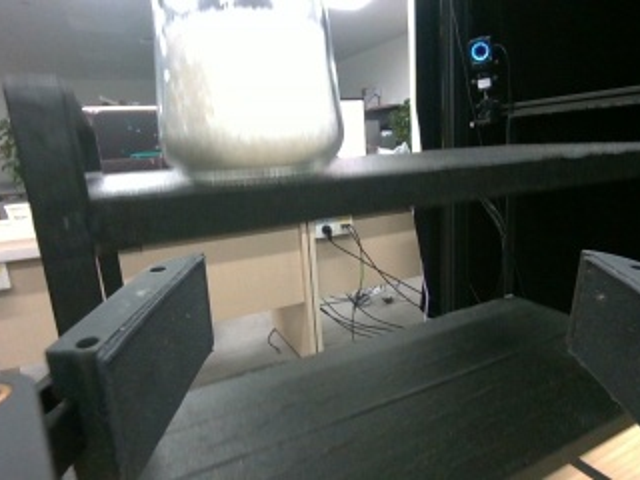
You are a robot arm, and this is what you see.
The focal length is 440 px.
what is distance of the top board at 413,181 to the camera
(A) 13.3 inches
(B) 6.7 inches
(B)
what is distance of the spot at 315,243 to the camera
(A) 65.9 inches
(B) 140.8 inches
(A)
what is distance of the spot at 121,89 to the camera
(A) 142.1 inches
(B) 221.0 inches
(B)
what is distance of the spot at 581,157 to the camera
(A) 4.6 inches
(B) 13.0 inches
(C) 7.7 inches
(C)
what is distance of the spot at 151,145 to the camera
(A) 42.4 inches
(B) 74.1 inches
(B)
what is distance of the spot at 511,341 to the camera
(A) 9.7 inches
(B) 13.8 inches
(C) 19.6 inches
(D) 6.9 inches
(B)
